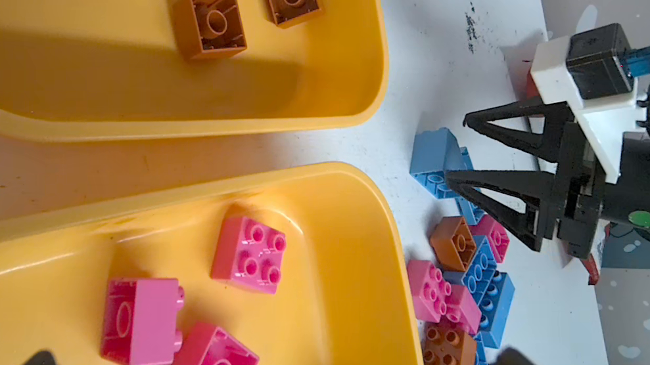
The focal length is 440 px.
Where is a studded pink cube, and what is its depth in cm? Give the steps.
Position in the image: (247, 254)
Opposite edges: (217, 245), (281, 261)
Size in the image = sqrt((281 - 217)^2 + (261 - 245)^2) = 66 px
Real size ≈ 3.7 cm
Distance = focal length * real size / size in the image = 440 * 3.7 / 66 = 24.7 cm
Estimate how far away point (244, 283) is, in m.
0.23
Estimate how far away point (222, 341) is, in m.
0.21
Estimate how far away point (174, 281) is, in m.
0.19
